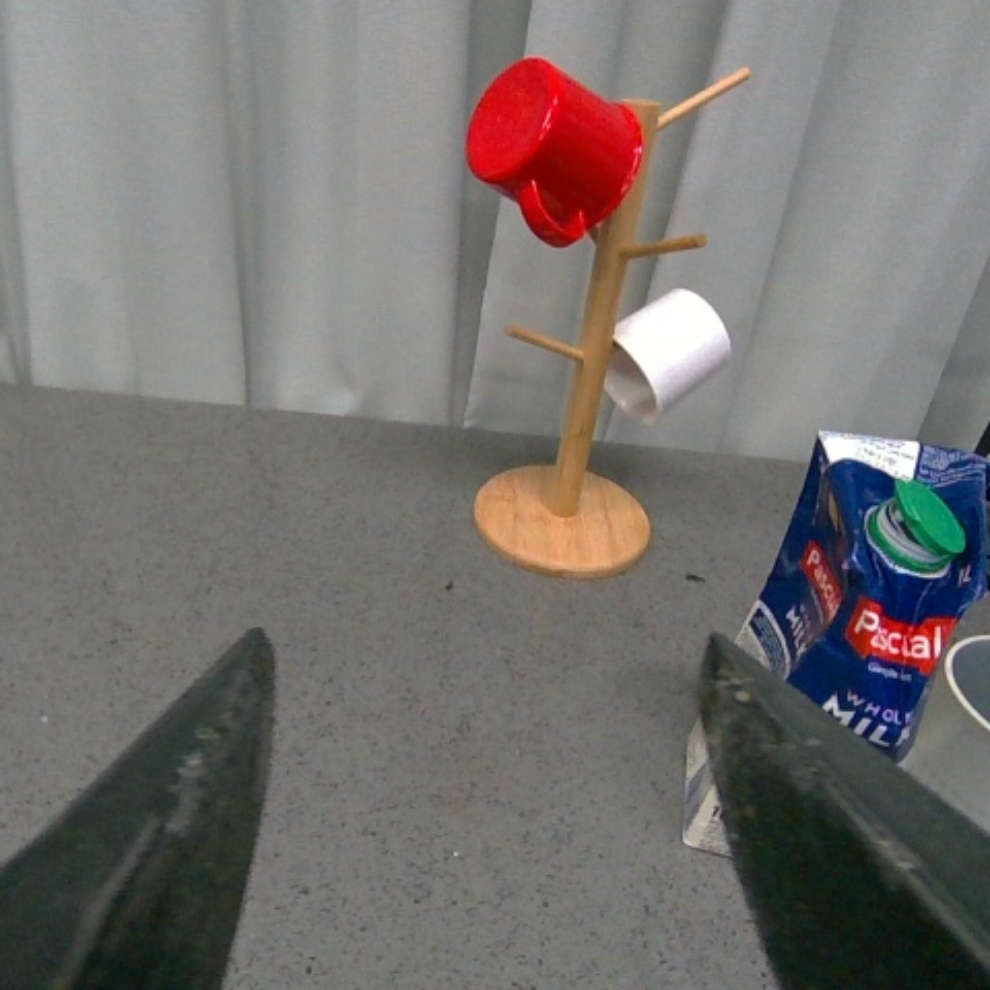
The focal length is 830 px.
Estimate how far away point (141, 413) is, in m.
0.723
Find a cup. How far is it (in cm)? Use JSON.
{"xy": [551, 143], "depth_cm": 40.7}
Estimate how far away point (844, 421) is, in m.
0.692
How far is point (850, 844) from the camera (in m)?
0.070
